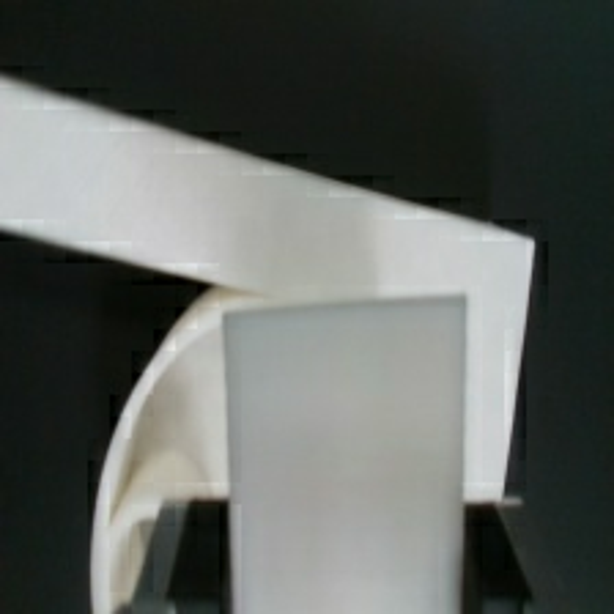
the spot at pixel x=549, y=319 vs the spot at pixel x=516, y=344, which is further away
Tell me briefly. -> That's the spot at pixel x=549, y=319.
How far off is the spot at pixel x=346, y=275 from whoever took this picture? Roughly is fine. Tell me briefly. -> Around 12 centimeters.
Compute the depth of the spot at pixel x=86, y=86 in camera coordinates. Roughly is fine. Tell me briefly. -> The camera is 14 centimeters from the spot at pixel x=86, y=86.
Report the depth value at the spot at pixel x=560, y=280. Roughly is fine. Tell me briefly. -> Its depth is about 16 centimeters.
What is the distance between the camera and the spot at pixel x=83, y=568? Roughly is fine. Tell me briefly. -> Close to 16 centimeters.
Need depth of the spot at pixel x=494, y=349 from the camera. Roughly is fine. Tell me briefly. -> Roughly 13 centimeters.
